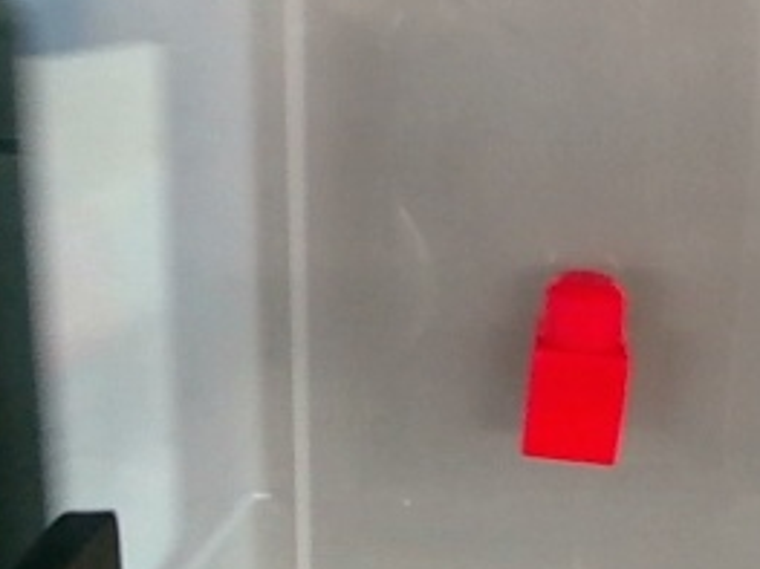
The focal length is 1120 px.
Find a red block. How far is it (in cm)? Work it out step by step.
Position in the image: (573, 405)
Edges: (569, 461), (590, 272)
Span in pixels = √((590 − 569)² + (461 − 272)²) = 190 px
True span ≈ 6.0 cm
Depth = focal length × true span / span in pixels = 1120 × 6.0 / 190 = 35.4 cm
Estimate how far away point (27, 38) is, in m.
0.214
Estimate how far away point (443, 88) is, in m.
0.372
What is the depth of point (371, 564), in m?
0.406
